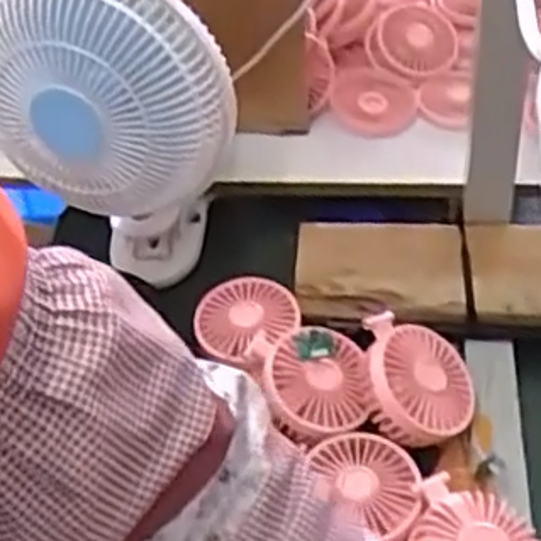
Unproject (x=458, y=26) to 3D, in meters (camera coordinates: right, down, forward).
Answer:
(0.216, -0.280, 1.094)

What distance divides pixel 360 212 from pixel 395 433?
267 mm

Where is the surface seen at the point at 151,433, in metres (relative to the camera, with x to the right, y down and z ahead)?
(-0.044, 0.059, 0.357)

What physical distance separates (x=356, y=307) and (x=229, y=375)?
1.422 ft

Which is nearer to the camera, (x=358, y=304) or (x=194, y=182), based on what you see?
(x=194, y=182)

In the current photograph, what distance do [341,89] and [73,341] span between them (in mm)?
757

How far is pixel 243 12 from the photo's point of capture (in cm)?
95.3

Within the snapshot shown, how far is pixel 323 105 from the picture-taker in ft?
3.322

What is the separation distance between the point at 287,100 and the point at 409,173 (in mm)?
154

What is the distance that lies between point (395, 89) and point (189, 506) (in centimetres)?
73.2

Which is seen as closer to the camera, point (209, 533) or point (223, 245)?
point (209, 533)

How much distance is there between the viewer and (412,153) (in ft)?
3.174

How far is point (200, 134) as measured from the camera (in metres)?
0.713

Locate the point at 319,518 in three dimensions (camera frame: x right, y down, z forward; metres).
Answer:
(0.022, 0.109, 0.437)

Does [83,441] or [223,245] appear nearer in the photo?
[83,441]

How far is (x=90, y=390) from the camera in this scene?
1.099 feet

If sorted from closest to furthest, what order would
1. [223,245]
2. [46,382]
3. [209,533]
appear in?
[46,382] → [209,533] → [223,245]

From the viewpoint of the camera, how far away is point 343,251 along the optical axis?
0.866 meters

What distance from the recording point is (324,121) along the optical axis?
100.6 centimetres

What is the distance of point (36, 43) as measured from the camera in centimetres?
67.8

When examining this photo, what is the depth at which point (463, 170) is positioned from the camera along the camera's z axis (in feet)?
3.075

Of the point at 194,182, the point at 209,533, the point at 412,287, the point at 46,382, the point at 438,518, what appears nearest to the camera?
the point at 46,382
